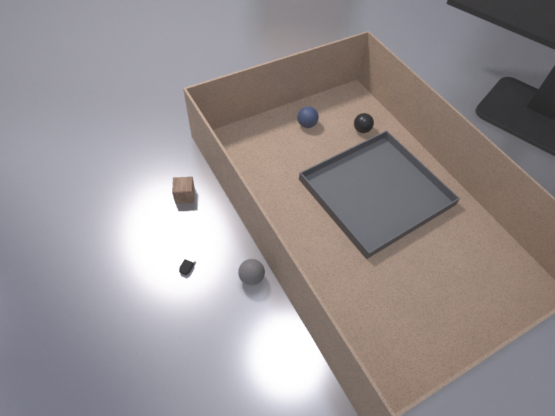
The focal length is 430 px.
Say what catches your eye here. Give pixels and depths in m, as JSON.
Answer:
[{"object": "ball", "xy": [307, 117], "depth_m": 0.841}, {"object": "cube", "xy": [183, 190], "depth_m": 0.733}, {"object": "tray", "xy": [377, 192], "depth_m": 0.782}]

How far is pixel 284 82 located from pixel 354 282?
0.424 m

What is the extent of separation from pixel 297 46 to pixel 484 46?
0.463 metres

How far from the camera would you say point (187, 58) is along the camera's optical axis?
3.259ft

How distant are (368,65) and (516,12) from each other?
0.286 meters

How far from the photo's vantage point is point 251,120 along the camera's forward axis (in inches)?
34.67

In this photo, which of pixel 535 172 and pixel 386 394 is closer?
pixel 386 394

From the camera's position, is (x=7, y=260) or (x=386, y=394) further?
(x=7, y=260)

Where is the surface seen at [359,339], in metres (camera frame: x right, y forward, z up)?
(0.119, 0.628, -0.192)

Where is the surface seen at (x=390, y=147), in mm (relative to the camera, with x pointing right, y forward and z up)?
(223, 848, 119)

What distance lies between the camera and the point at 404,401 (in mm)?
581

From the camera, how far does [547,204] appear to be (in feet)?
2.150

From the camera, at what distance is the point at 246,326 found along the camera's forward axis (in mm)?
636

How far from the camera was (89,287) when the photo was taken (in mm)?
662

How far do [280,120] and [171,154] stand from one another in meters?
0.231

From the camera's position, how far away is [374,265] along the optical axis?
2.292 ft

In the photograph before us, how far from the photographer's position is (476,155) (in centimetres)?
74.2
